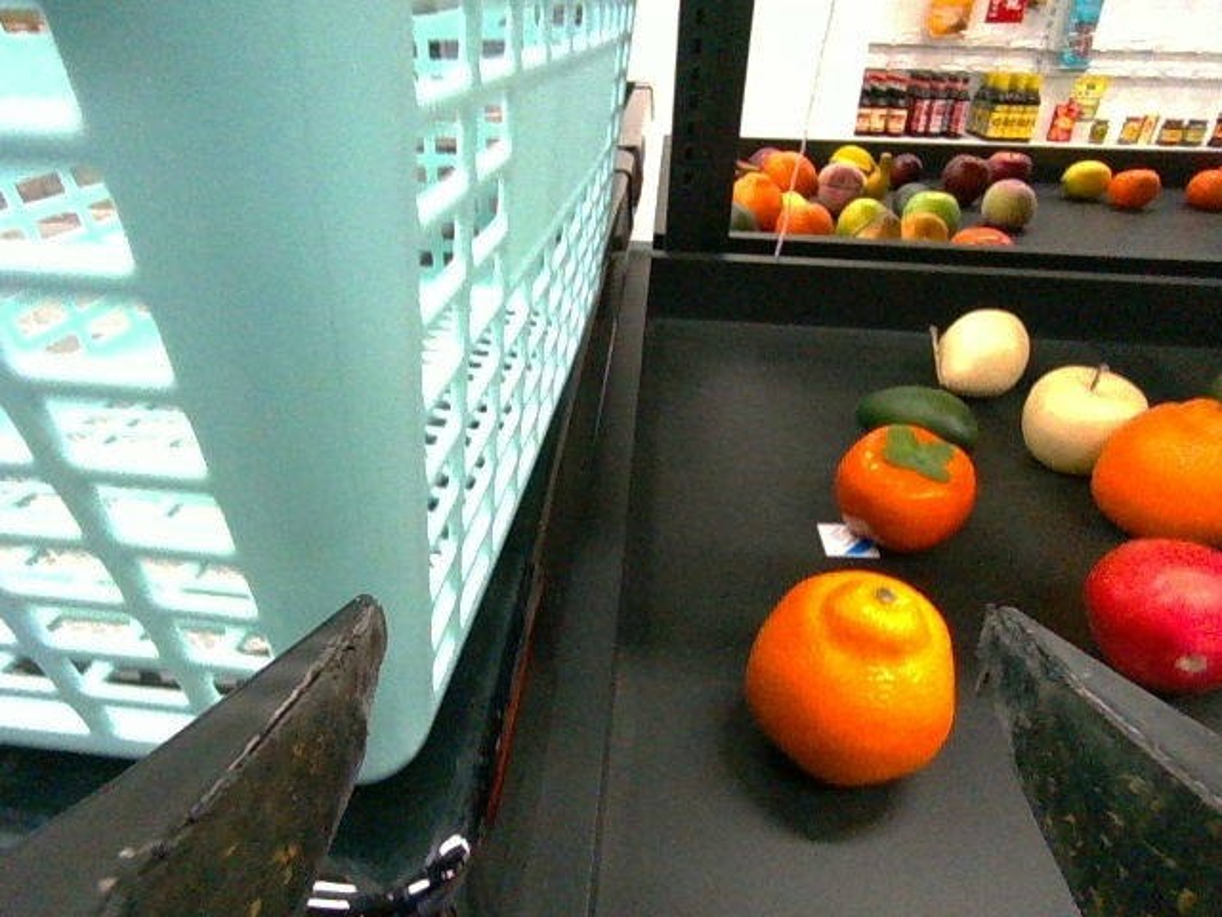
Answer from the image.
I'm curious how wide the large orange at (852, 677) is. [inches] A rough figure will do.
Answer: approx. 3 in
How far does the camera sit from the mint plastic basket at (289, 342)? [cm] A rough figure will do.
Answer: approx. 11 cm
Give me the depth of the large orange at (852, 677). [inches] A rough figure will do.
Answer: approx. 12 in
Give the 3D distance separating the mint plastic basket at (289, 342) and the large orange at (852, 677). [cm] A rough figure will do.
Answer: approx. 26 cm
